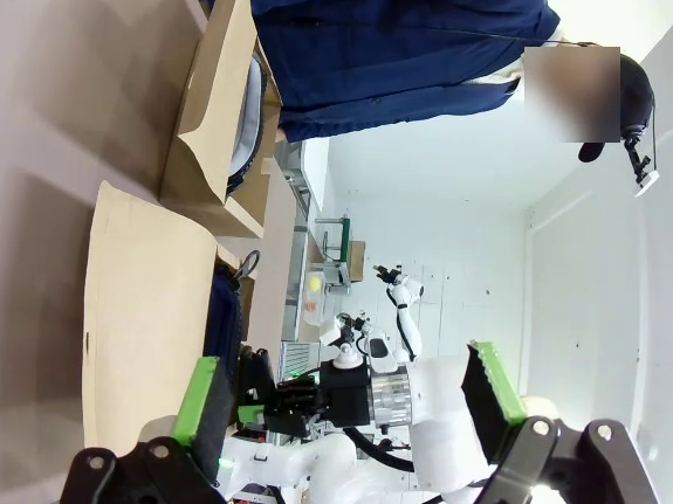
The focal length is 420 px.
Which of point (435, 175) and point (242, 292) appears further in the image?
point (435, 175)

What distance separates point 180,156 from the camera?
480mm

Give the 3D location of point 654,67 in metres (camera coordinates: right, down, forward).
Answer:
(2.116, -1.218, 2.047)

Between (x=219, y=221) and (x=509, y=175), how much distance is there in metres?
3.45

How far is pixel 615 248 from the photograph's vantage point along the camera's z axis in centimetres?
260.3

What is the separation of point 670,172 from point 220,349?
2.75 meters

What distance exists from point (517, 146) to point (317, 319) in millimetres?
2100

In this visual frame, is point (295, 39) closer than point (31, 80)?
No

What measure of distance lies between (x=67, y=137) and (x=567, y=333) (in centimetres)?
363.0

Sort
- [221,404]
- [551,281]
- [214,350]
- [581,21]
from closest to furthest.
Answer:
[221,404] → [214,350] → [581,21] → [551,281]

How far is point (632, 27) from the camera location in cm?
185.9

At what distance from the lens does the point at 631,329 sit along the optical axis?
2.31 m

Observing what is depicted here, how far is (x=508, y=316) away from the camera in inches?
148.63

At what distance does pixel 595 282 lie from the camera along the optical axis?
9.275 ft

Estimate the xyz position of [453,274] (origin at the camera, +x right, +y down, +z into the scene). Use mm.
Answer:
(1099, 208, 3883)

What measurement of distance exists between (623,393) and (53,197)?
10.116ft

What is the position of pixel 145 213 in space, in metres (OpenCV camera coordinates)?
(-0.152, -0.031, 0.316)

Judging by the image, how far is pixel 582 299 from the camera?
9.746 ft

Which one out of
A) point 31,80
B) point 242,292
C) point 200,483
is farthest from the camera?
point 242,292

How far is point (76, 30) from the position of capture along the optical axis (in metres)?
0.28

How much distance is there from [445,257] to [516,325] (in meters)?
0.96

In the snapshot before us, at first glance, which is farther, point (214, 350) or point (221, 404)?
point (214, 350)

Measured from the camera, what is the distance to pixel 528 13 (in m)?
0.64
